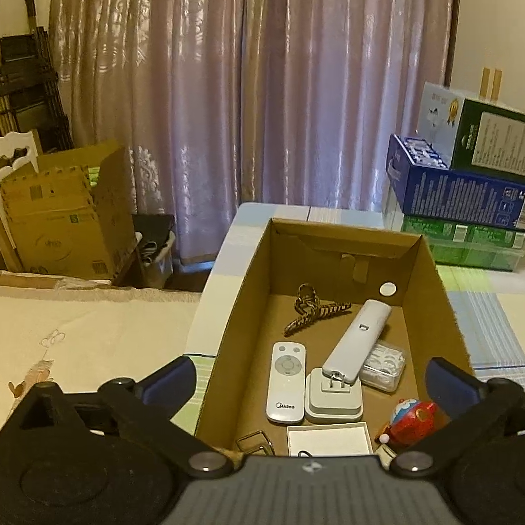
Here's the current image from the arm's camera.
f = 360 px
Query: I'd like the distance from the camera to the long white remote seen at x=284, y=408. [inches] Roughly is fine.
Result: 14 inches.
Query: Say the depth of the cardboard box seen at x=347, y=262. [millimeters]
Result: 499 millimeters.
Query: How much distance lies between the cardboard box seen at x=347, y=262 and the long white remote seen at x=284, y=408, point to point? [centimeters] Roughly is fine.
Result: 22 centimeters.
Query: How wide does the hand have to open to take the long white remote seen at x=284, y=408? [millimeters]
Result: 42 millimeters.
